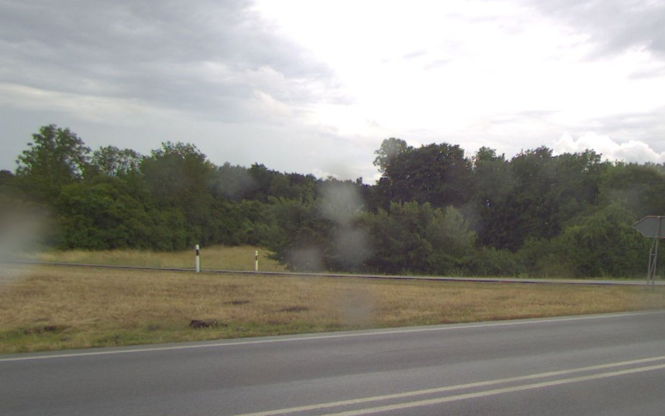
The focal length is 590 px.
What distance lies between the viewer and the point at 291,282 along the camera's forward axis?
18.5m

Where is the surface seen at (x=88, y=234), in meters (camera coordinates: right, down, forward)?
(-22.88, 2.50, 57.30)

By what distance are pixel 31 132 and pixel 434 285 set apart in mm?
64364

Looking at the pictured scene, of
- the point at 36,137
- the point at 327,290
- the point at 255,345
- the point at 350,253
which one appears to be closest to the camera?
the point at 255,345

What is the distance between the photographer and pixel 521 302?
15.0 meters

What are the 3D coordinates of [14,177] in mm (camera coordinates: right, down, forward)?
(-29822, -2695, 58121)

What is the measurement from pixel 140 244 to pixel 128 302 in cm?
5014

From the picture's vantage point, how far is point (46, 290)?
14.6 metres

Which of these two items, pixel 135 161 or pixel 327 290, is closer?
pixel 327 290

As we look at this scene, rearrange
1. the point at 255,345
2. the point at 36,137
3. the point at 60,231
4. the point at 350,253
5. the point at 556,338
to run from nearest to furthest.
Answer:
the point at 255,345, the point at 556,338, the point at 350,253, the point at 60,231, the point at 36,137

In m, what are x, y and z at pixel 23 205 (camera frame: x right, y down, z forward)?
(-28.56, -0.06, 57.09)

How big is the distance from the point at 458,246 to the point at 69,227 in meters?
36.2

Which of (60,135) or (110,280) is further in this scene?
(60,135)

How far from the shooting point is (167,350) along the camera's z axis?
26.1ft

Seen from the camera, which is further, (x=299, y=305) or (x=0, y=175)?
(x=0, y=175)

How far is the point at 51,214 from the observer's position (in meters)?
58.2

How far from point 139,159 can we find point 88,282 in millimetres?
64368

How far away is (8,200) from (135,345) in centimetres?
5641

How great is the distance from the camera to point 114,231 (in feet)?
193

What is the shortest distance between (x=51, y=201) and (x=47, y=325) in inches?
2093

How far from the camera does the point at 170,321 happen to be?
1123 centimetres

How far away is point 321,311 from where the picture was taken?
12840 mm

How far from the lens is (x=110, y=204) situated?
59.0 meters
